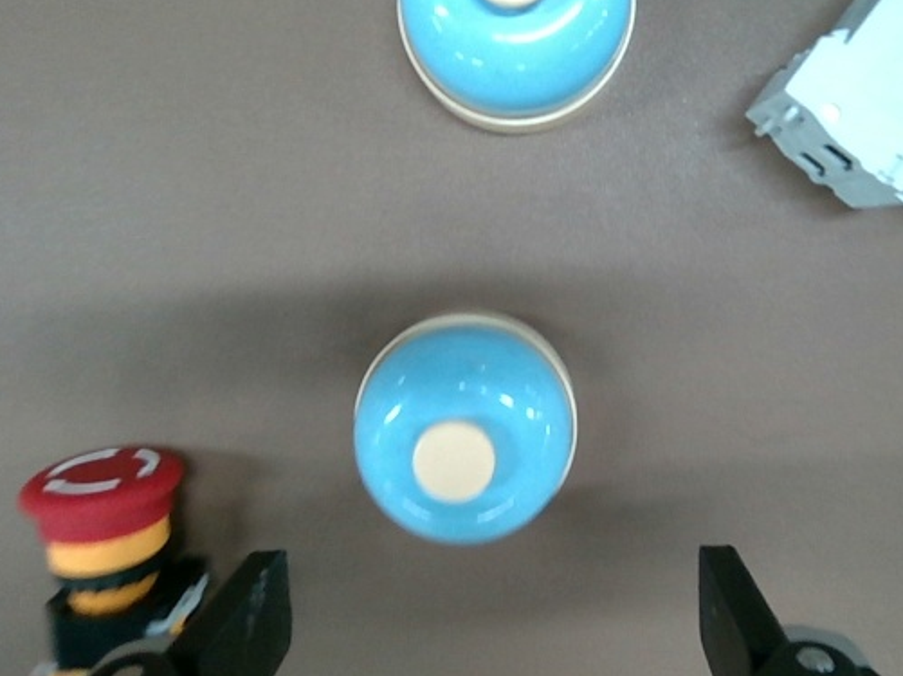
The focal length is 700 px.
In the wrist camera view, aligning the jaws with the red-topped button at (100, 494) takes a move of 104 millimeters to the left and 9 millimeters up.
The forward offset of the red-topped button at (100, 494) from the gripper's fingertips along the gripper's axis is 19 millimeters.
